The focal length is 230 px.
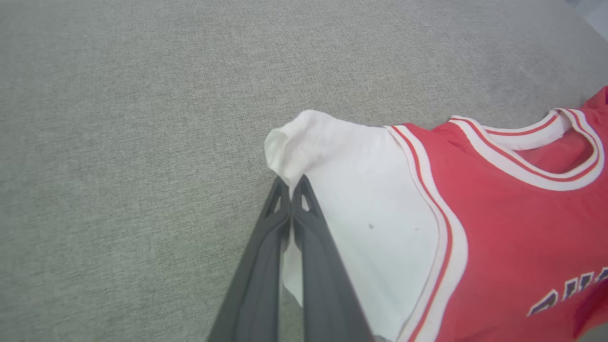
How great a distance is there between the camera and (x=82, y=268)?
128mm

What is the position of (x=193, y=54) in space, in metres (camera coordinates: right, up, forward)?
(-0.095, 0.095, 0.198)

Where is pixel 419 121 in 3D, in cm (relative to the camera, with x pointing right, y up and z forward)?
(10.1, 3.6, 19.8)

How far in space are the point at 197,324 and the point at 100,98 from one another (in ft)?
0.575

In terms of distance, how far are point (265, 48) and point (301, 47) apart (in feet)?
0.110

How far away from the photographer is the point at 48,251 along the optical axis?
0.129 meters

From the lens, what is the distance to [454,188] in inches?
6.49

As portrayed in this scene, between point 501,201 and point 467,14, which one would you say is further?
point 467,14

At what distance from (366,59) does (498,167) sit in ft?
0.477

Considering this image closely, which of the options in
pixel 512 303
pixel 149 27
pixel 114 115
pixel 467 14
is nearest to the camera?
pixel 512 303

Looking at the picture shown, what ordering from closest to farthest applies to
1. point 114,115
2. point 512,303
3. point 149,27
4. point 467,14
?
1. point 512,303
2. point 114,115
3. point 149,27
4. point 467,14

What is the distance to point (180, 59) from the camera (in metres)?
0.194

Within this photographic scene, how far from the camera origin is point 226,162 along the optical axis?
16.2cm

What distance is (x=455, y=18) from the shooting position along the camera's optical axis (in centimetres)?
27.4

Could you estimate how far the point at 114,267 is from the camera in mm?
130

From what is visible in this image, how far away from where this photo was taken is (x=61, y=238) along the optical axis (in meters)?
0.132

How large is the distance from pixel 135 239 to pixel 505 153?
27.5 centimetres

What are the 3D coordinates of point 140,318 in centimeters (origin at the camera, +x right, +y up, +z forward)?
(-9.0, -8.7, 12.4)

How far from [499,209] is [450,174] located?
44 mm

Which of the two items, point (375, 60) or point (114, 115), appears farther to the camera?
point (375, 60)

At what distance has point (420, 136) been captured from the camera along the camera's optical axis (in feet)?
0.594

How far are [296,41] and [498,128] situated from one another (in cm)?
20.5

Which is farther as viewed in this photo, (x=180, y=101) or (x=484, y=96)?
(x=484, y=96)
